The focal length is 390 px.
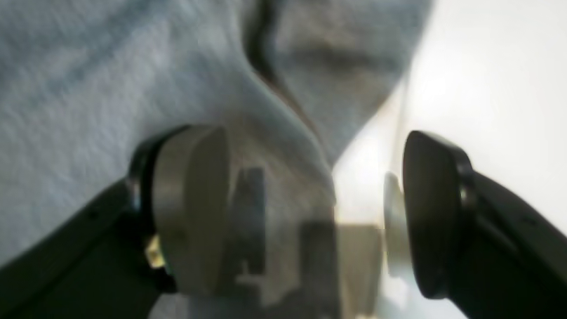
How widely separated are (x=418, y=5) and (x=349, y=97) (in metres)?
0.049

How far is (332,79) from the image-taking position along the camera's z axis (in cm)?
16.9

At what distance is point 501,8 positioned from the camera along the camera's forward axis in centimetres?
16.5

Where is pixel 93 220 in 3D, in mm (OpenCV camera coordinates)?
(-38, 13, 79)

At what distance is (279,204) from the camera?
162 millimetres

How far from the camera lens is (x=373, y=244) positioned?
16.3cm

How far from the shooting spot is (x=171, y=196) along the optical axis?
0.083 meters

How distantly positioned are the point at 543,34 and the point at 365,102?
81 millimetres

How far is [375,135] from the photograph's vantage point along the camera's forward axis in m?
0.168

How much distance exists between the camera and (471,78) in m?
0.166

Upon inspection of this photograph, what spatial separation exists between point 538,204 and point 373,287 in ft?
0.263

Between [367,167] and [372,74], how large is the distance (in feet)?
0.132

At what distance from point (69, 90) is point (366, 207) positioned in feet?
0.423

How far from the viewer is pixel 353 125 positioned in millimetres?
168

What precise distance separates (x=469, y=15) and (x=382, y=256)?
112 millimetres

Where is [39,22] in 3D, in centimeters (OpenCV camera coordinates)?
(-10.3, -5.7, 17.6)

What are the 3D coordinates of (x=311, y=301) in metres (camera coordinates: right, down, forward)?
(0.012, 0.061, 0.160)

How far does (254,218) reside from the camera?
16.2 cm
